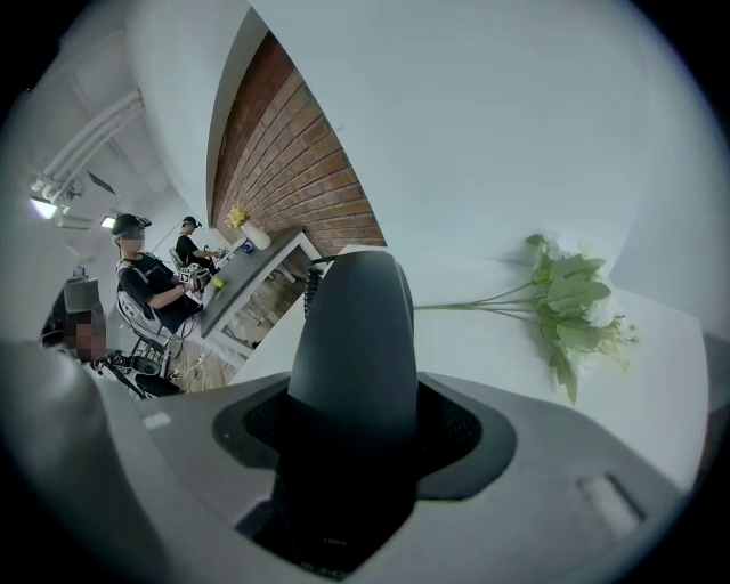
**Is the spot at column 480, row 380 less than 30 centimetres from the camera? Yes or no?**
Yes

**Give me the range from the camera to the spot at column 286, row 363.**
The camera is separated from the spot at column 286, row 363 by 29.1 centimetres.

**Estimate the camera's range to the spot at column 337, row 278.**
The distance between the camera and the spot at column 337, row 278 comes out to 10.4 centimetres.

